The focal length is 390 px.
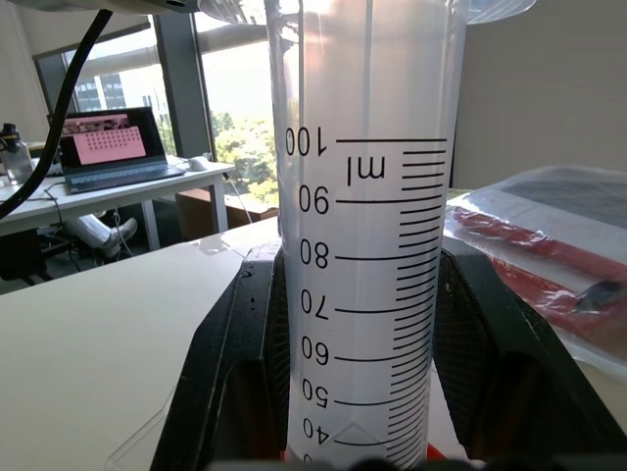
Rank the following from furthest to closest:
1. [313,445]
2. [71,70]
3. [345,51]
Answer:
[71,70]
[313,445]
[345,51]

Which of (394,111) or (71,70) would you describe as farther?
(71,70)

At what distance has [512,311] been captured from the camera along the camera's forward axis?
0.06 metres

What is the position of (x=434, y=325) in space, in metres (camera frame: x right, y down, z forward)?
(0.026, 0.019, 0.082)

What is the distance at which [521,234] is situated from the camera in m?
0.33

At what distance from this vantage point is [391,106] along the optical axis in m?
0.06

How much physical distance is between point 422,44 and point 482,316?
4.5 centimetres

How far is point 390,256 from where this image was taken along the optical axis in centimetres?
7.0

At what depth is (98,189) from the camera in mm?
1121

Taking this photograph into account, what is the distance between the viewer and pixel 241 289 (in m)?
0.07

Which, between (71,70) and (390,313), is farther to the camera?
(71,70)

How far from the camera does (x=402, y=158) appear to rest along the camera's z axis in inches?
2.58

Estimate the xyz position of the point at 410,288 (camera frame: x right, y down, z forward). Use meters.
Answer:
(0.019, 0.010, 0.073)

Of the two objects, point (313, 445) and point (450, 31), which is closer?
point (450, 31)

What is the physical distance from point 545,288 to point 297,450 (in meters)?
0.27

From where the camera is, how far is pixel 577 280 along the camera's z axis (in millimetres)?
284

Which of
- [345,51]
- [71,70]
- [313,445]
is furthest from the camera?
[71,70]

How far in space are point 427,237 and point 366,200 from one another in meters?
0.01

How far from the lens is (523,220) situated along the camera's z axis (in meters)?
0.34

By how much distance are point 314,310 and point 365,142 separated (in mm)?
34

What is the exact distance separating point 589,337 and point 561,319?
0.065ft

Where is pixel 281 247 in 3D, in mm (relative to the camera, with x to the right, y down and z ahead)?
(-6, 2, 88)

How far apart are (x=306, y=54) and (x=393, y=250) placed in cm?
3.7
